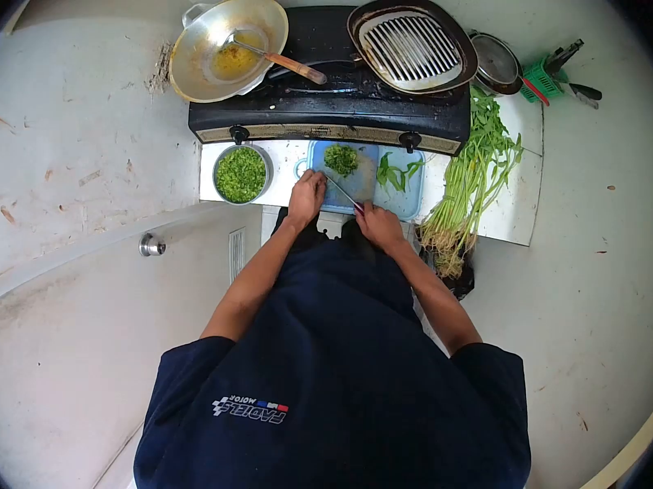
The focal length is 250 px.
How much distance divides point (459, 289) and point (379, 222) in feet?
2.42

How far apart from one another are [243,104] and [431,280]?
570 mm

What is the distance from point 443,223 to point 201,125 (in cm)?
69.8

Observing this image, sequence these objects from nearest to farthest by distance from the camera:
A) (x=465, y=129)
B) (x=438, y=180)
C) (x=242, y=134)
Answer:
(x=465, y=129) < (x=242, y=134) < (x=438, y=180)

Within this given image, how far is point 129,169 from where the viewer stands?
41.0 centimetres

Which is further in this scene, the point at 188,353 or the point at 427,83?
the point at 427,83

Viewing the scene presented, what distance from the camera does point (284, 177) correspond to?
677 mm

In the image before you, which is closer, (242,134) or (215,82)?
(215,82)

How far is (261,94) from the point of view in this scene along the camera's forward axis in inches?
19.71

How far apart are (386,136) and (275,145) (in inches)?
12.06

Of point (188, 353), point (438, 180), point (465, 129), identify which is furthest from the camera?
point (438, 180)

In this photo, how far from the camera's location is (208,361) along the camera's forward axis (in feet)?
0.85

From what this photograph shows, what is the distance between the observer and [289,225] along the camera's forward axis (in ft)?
1.79

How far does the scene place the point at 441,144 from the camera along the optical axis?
0.53m

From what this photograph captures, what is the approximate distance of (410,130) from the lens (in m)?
0.51

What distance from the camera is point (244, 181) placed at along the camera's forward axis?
0.63 meters

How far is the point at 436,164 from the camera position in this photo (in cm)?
62.5

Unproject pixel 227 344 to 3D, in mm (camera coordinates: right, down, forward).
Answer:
(-132, 135, 301)

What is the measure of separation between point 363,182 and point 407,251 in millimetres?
221

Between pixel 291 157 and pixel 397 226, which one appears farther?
pixel 291 157

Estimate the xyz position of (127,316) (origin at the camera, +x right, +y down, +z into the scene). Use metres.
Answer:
(-0.624, 0.220, 0.579)

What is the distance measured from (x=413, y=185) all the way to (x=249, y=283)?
19.19 inches

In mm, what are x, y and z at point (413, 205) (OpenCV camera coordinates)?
(236, -108, 651)
